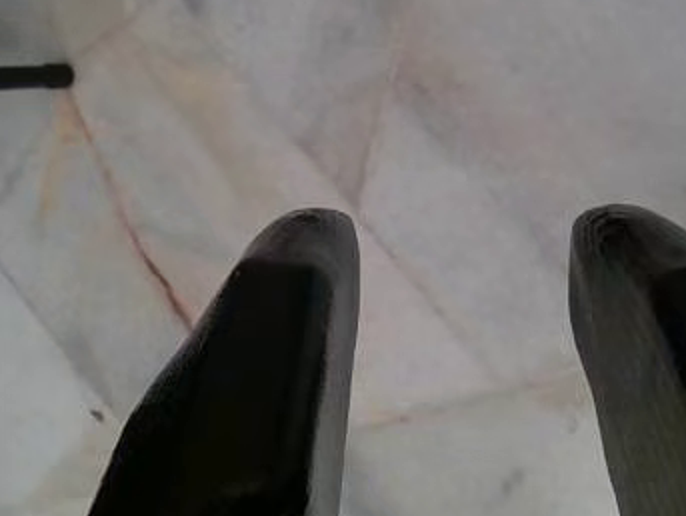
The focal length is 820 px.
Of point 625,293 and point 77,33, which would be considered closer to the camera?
point 625,293

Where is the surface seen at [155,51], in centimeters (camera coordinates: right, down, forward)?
(-16.9, -18.7, 73.1)

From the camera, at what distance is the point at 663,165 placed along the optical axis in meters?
0.589

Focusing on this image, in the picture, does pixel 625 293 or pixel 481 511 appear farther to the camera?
pixel 481 511

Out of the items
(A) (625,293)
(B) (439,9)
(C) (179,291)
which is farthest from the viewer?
(C) (179,291)

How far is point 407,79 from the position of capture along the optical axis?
25.47 inches

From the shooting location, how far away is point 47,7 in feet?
2.550

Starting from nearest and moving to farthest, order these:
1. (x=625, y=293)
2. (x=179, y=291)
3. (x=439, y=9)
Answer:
(x=625, y=293) < (x=439, y=9) < (x=179, y=291)

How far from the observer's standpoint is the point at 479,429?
2.241 feet

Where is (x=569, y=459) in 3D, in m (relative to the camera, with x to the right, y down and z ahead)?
(0.183, 0.161, 0.661)

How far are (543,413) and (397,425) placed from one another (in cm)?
12.6

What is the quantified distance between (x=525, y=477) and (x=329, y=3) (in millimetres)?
423

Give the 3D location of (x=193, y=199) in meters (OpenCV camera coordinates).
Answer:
(-0.134, -0.055, 0.741)

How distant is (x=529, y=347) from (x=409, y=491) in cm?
17.0

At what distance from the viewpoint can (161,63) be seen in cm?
73.0

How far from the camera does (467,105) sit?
634mm

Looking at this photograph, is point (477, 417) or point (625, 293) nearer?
point (625, 293)

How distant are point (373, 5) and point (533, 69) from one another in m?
0.141

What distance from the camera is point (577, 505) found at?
0.668 meters

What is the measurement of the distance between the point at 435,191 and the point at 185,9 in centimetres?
27.6

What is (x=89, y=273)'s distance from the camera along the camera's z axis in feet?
2.638

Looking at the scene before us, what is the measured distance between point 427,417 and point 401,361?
0.052 meters

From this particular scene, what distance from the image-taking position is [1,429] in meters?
0.886
